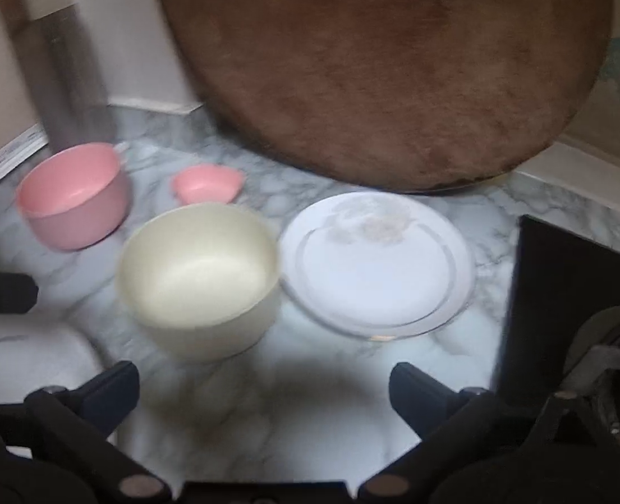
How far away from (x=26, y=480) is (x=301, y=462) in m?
0.209

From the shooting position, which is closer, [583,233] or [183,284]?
[183,284]

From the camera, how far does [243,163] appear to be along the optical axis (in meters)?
0.447

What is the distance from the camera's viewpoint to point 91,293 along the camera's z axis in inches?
12.50

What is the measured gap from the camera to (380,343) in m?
0.291

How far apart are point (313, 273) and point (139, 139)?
12.00 inches

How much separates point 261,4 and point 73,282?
0.292 metres

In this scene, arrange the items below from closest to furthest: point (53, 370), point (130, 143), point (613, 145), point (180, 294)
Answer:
point (53, 370), point (180, 294), point (613, 145), point (130, 143)

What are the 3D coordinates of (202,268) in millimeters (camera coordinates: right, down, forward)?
(-86, 13, 329)

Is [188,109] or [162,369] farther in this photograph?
[188,109]

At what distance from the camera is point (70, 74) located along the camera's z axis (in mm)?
391

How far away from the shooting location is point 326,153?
0.401 metres

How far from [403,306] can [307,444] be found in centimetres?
13.0

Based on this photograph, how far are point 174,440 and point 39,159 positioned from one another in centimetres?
36.3

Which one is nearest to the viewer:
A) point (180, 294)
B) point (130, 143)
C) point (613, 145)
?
point (180, 294)

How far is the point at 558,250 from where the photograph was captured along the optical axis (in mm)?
351

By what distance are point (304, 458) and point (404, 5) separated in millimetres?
323

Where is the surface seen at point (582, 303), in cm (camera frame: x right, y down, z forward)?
(24.0, 4.2, 30.5)

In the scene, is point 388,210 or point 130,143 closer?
point 388,210

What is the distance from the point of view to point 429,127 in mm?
342

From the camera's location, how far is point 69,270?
33.4 centimetres

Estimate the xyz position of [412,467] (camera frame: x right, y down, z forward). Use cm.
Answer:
(1.8, 3.6, 6.3)

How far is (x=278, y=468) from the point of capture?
22.6cm
